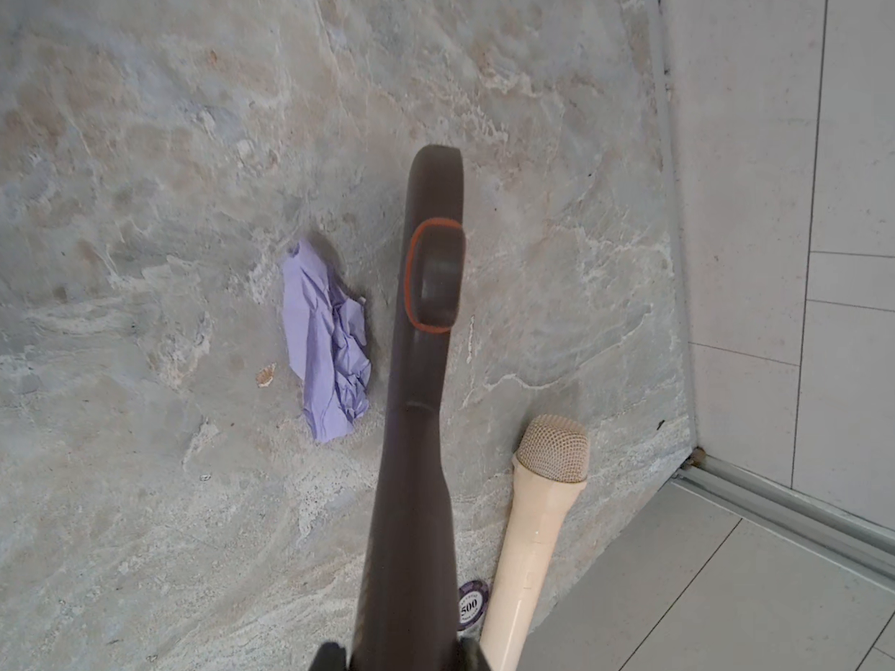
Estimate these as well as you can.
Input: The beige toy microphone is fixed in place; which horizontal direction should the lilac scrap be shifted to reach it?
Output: Right.
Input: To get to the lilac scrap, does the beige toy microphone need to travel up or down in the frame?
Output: Up.
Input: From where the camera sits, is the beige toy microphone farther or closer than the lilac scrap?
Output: Farther.
